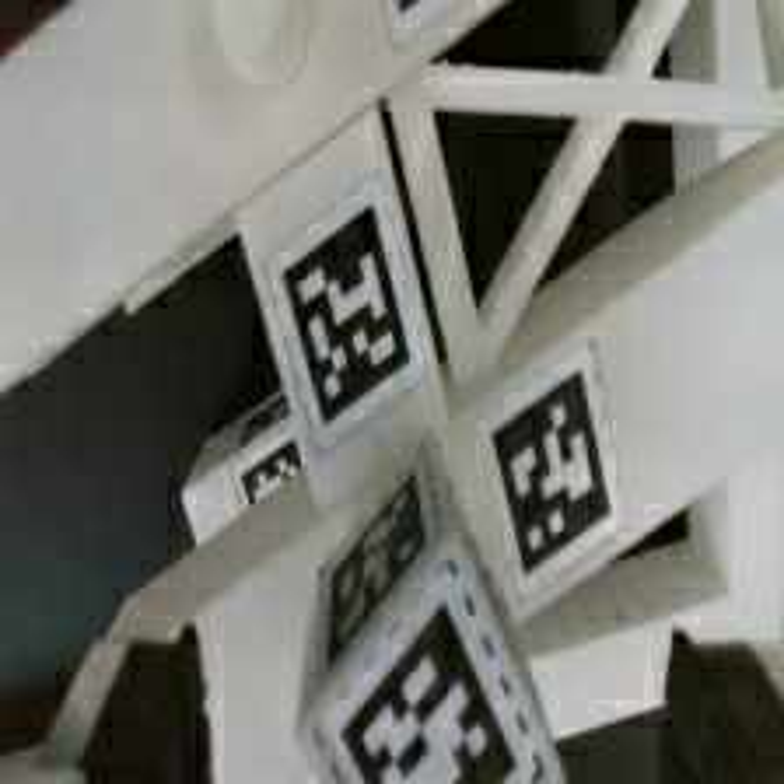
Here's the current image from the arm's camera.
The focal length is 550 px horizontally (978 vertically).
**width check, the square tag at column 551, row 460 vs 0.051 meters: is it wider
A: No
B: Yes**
A: No

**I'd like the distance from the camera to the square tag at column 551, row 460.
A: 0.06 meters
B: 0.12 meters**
B: 0.12 meters

